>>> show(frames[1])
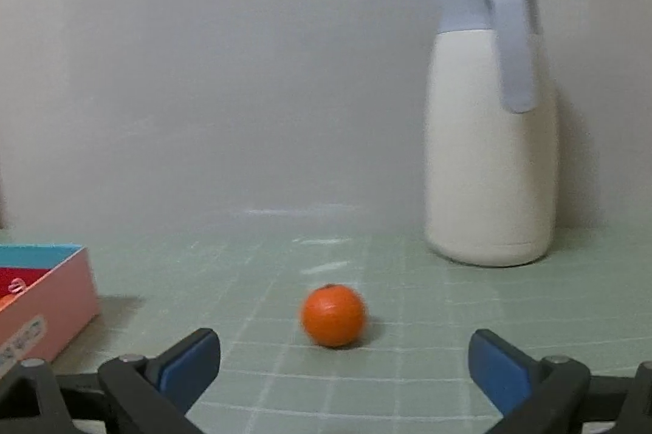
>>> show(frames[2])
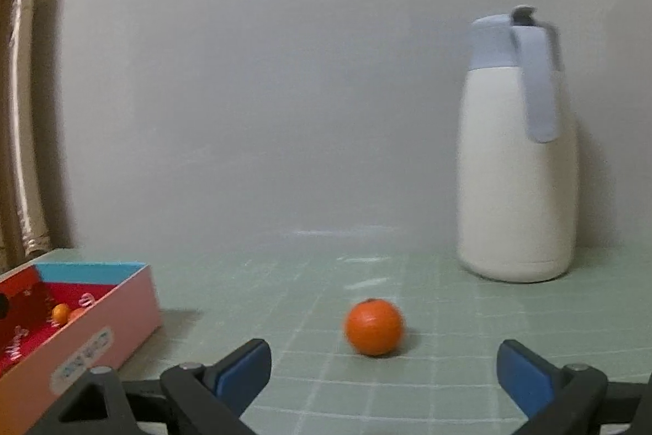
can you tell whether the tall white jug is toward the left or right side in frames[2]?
Right
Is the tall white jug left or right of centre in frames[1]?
Right
